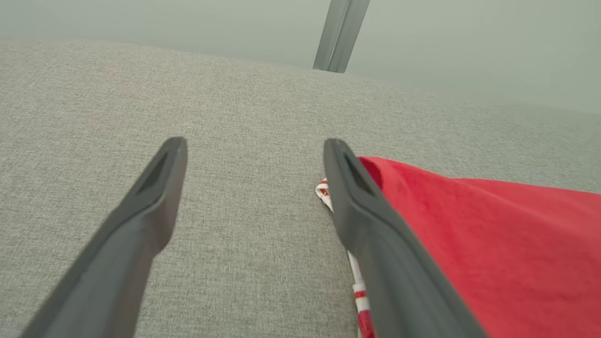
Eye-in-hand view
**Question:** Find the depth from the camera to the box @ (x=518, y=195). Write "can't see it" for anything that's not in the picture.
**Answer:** can't see it

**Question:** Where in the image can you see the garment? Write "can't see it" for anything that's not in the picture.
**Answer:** (x=527, y=283)

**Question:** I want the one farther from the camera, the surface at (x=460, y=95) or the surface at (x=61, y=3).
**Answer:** the surface at (x=61, y=3)

